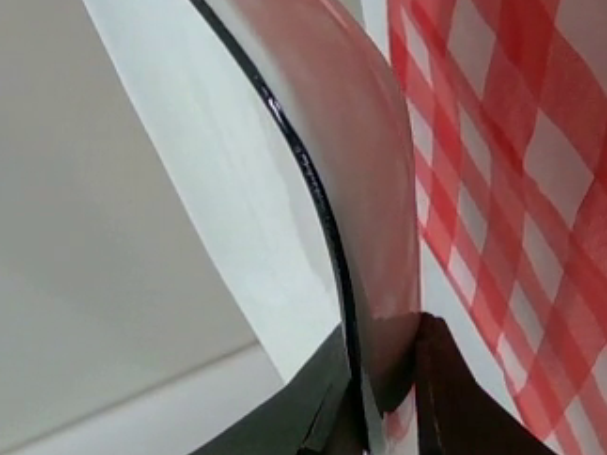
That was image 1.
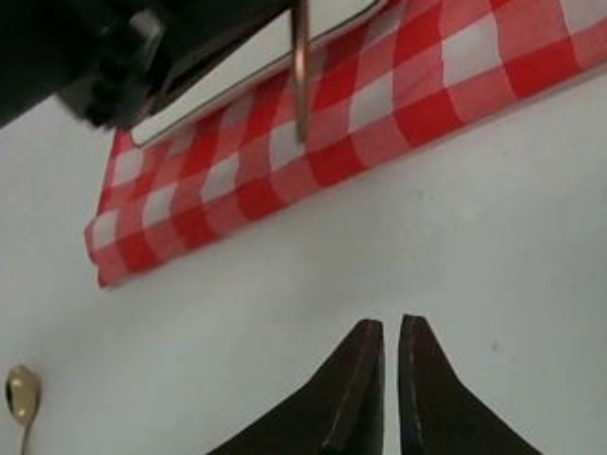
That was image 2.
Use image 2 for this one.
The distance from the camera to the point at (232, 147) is 48.2 centimetres.
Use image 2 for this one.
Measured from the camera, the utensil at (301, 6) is 31.7 centimetres away.
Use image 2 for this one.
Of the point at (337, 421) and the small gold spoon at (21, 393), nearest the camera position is the point at (337, 421).
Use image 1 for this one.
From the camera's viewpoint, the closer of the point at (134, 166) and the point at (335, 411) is the point at (335, 411).
